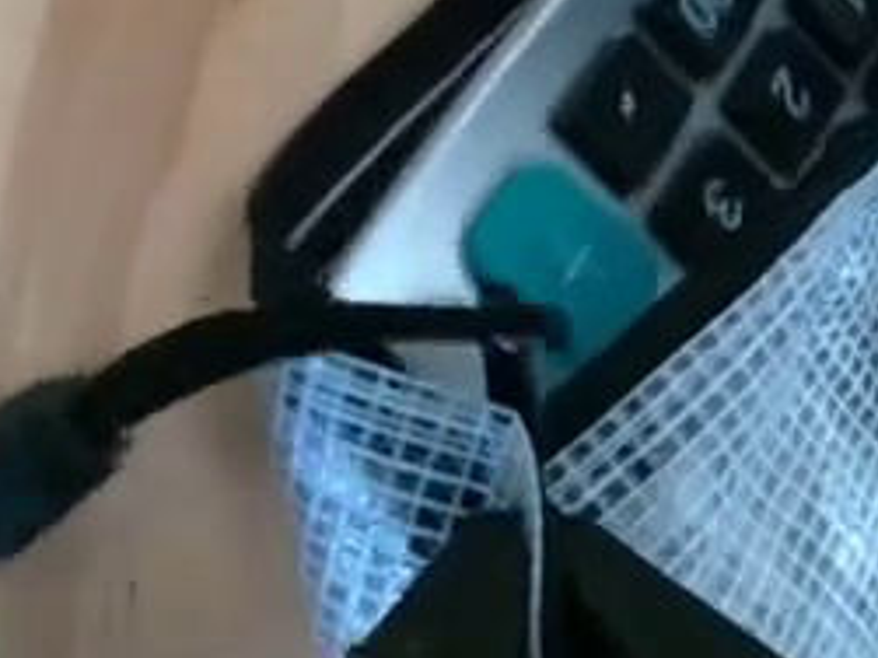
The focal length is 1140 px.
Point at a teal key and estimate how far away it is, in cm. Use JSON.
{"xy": [561, 250], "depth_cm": 12.1}
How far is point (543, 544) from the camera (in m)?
0.10
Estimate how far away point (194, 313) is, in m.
0.12
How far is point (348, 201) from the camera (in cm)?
11.7
